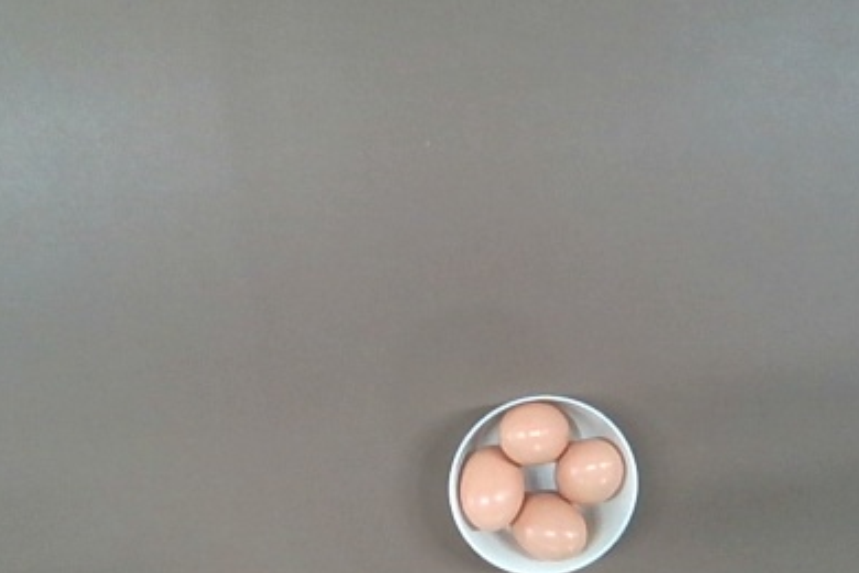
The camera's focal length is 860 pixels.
Which would take more copies to span the length of a table: the bowl at pixel x=609, y=516 or the topmost egg at pixel x=534, y=433? the topmost egg
If a short strip of tape had to go all the way around its width, which is it more likely to reach around, the bowl at pixel x=609, y=516 or the brown egg at pixel x=549, y=532? the brown egg
If you crop this photo a little at a time from the bottom edge, which of the brown egg at pixel x=549, y=532 or the topmost egg at pixel x=534, y=433 gets cut off first? the brown egg
Suppose I mirror this picture across its horizontal axis. Would the bowl at pixel x=609, y=516 then appear on the right or left? right
Rejecting the object shown lower in the frame, which of the brown egg at pixel x=549, y=532 or the topmost egg at pixel x=534, y=433 would be chosen? the topmost egg
